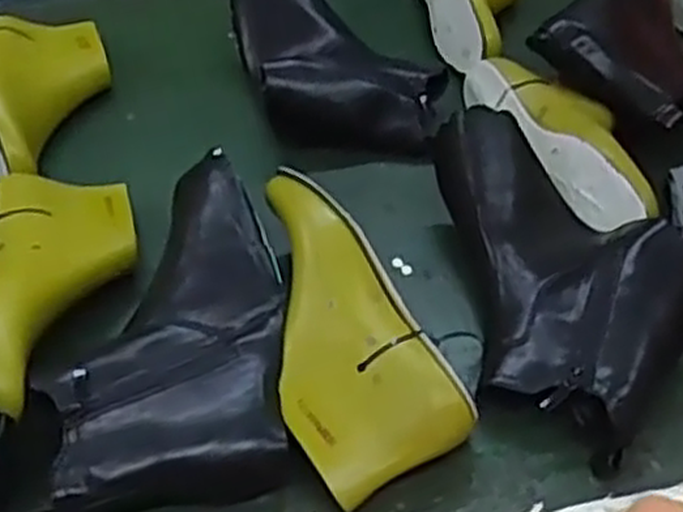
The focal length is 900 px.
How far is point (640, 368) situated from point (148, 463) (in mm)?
308

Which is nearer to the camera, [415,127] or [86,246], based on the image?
[86,246]

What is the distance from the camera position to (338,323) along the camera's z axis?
582 mm

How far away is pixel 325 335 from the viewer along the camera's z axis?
0.58 meters

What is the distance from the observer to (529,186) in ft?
2.23

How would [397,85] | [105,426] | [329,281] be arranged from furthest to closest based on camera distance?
[397,85], [329,281], [105,426]

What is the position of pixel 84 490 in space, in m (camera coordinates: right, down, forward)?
(-0.147, 0.134, 0.518)

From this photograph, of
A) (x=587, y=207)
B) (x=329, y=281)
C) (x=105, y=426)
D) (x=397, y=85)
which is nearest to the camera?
(x=105, y=426)

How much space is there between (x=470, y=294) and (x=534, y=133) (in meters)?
0.15

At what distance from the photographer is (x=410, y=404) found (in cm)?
54.1

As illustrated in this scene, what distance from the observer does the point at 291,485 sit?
0.55 metres

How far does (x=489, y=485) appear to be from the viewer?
0.56 meters

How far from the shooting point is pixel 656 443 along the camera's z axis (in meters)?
0.57

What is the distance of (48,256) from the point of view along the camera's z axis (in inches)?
24.63

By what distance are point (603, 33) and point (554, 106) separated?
5.26 inches

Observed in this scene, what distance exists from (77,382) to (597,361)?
0.32 metres

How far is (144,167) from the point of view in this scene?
2.555ft

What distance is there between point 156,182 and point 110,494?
0.31 m

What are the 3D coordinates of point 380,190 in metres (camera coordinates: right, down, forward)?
(0.033, -0.055, 0.752)

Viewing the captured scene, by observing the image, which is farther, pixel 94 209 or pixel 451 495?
pixel 94 209

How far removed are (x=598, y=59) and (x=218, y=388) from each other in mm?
428

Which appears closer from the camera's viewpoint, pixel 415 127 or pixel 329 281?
pixel 329 281

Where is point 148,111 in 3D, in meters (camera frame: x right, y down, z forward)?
(-0.180, -0.135, 0.844)
